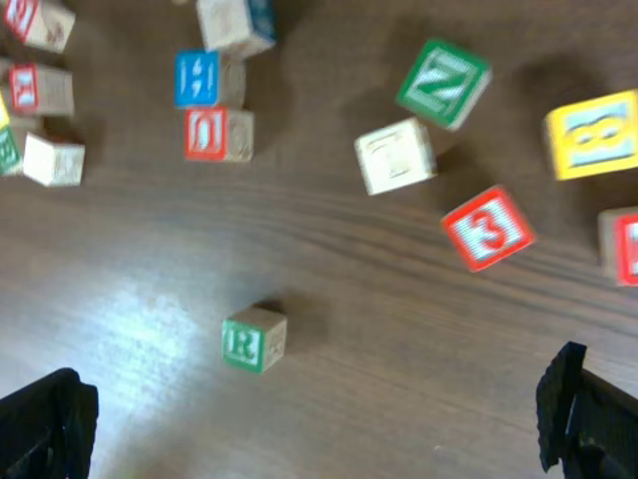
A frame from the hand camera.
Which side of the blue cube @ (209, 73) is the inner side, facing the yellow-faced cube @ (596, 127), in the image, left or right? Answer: Right
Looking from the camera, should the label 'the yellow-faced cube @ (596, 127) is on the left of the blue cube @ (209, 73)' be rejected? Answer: Yes
